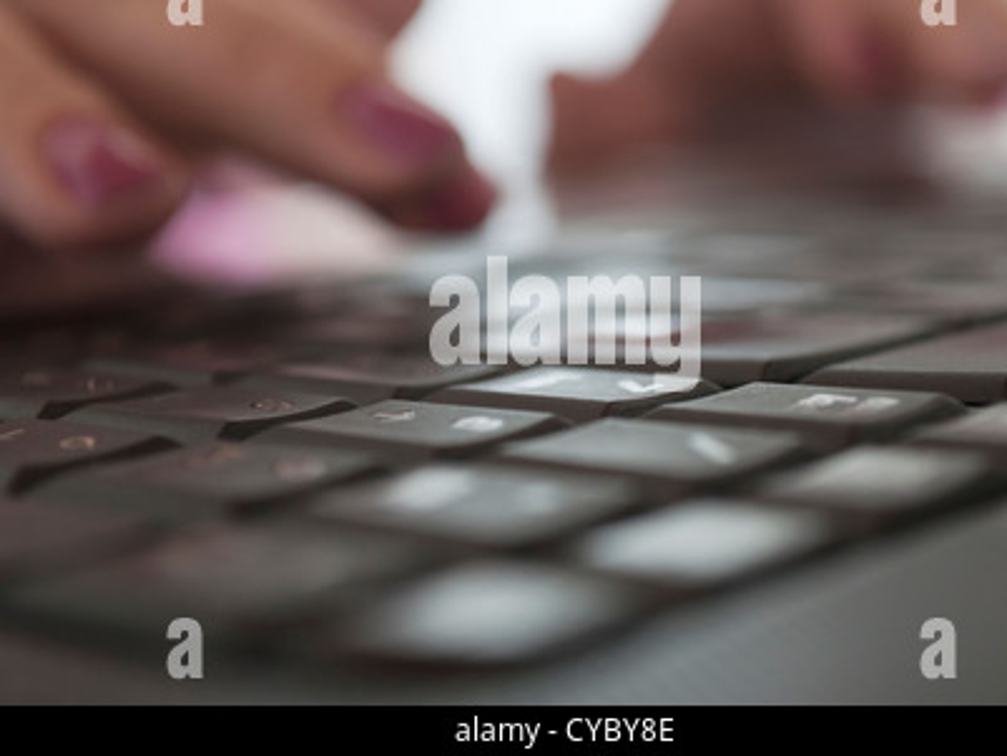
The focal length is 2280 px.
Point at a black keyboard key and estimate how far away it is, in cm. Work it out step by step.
Location: (222, 583)
Opposite edges: (11, 604), (433, 558)
Size in pixels = sqrt((433 - 11)^2 + (604 - 558)^2) = 424 px
Physical size ≈ 2.4 cm
Distance from the camera = focal length * physical size / size in pixels = 2280 * 2.4 / 424 = 12.9 cm
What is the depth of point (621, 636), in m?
0.124
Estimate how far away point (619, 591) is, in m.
0.126
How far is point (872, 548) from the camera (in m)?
0.132
